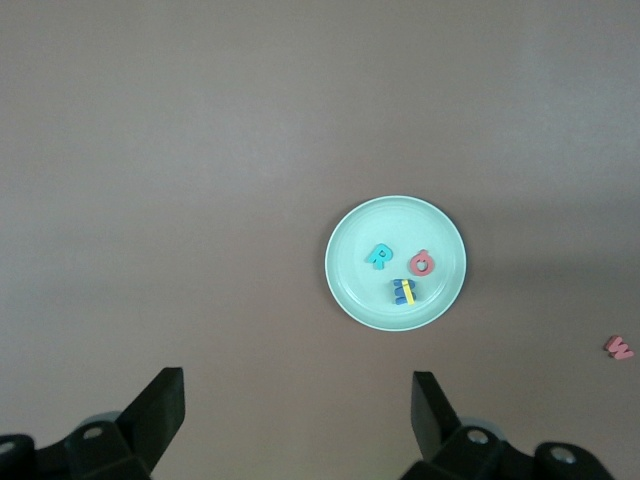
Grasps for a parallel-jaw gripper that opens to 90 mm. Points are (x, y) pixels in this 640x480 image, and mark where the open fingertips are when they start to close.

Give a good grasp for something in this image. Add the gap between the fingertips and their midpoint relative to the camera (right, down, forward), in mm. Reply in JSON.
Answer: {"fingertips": [[402, 312], [407, 271]], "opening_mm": 64, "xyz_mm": [121, 71, 577]}

